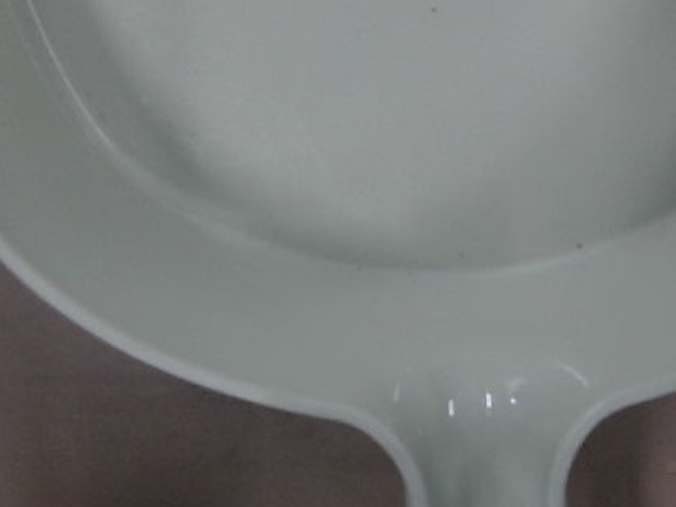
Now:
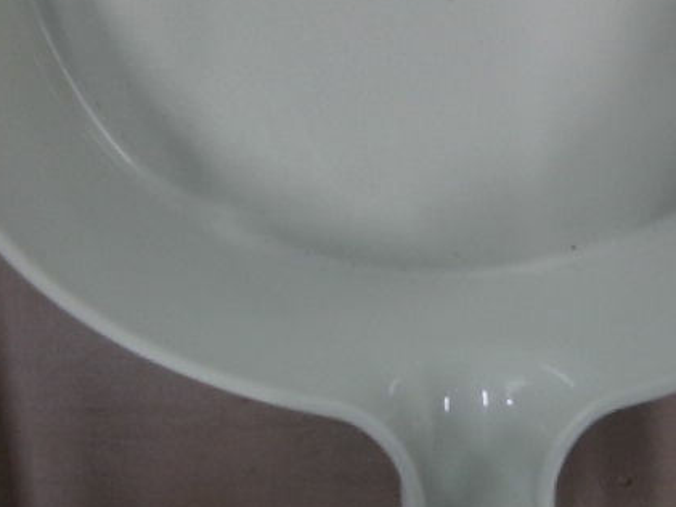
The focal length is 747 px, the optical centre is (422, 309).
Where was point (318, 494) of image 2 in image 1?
[310, 481]
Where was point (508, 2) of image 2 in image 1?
out of view
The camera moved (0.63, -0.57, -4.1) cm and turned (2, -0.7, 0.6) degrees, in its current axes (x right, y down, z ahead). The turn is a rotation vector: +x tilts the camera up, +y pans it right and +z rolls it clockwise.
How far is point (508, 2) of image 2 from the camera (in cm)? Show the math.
Match in image 1: out of view, so can't triangulate
Estimated depth ≈ 18.2 cm
